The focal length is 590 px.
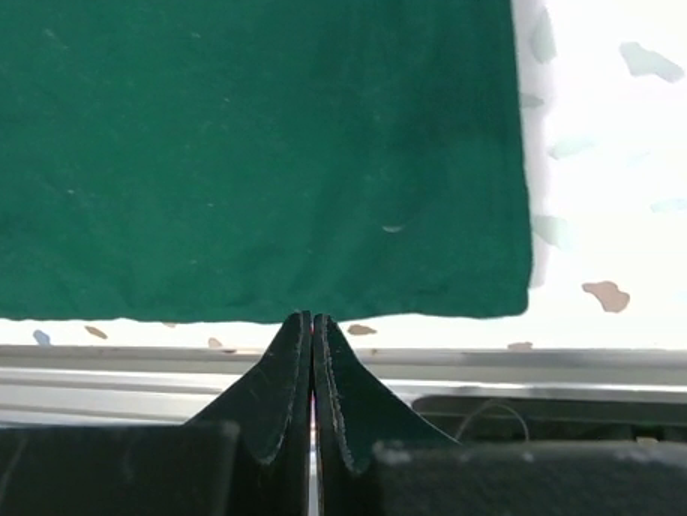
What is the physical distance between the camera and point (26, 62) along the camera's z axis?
19.9 centimetres

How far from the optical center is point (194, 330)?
0.29 m

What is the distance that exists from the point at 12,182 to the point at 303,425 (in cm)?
21.1

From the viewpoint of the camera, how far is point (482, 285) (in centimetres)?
21.2

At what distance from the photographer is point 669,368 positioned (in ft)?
0.77

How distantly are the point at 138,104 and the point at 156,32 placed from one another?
0.03m

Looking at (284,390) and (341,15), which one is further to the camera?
(341,15)

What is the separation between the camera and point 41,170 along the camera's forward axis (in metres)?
0.23

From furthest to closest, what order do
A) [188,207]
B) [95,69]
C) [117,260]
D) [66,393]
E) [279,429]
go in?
[66,393], [117,260], [188,207], [95,69], [279,429]

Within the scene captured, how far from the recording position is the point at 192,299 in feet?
0.85

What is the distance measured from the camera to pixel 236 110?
19.4cm

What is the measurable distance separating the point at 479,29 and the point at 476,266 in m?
0.08

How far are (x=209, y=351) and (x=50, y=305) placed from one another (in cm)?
8.1

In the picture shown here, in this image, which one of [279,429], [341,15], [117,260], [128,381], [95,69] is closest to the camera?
[279,429]

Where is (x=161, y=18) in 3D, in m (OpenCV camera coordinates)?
(-0.056, -0.074, 0.178)

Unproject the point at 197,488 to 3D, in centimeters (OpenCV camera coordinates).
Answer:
(-0.8, 1.2, 3.1)

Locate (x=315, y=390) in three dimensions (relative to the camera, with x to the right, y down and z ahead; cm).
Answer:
(-0.5, 2.2, 9.7)

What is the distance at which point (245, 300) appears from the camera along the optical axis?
0.823 feet

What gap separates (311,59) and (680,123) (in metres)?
0.11

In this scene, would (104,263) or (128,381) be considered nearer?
(104,263)

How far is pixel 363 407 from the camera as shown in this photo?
0.09 metres

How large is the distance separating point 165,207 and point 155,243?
2.2cm

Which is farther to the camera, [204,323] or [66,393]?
[66,393]
